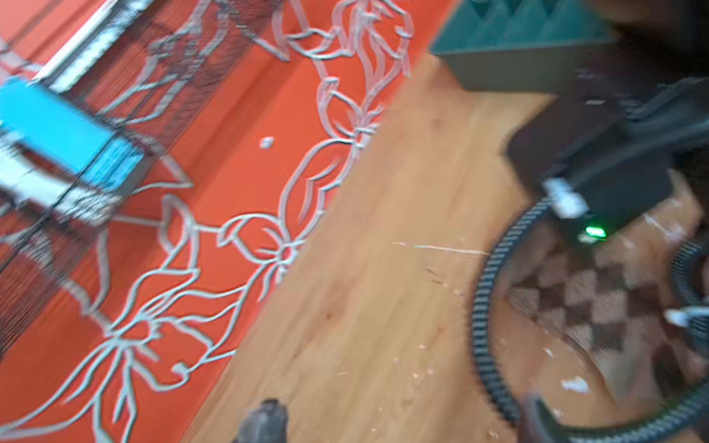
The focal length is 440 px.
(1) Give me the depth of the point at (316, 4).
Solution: 72.3cm.
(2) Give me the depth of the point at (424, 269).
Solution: 52.6cm.
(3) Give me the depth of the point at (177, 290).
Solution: 68.2cm.
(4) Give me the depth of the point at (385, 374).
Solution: 49.0cm.
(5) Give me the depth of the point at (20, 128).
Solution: 47.1cm.
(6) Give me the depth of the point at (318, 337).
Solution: 59.5cm.
